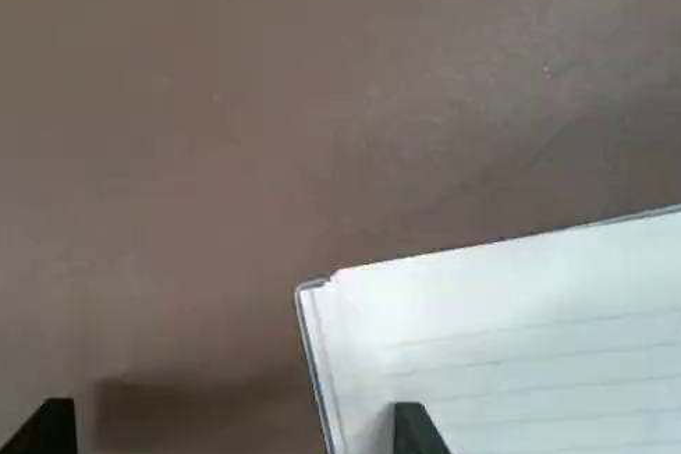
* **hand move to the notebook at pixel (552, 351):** right 0.083 metres, up 0.022 metres and back 0.013 metres
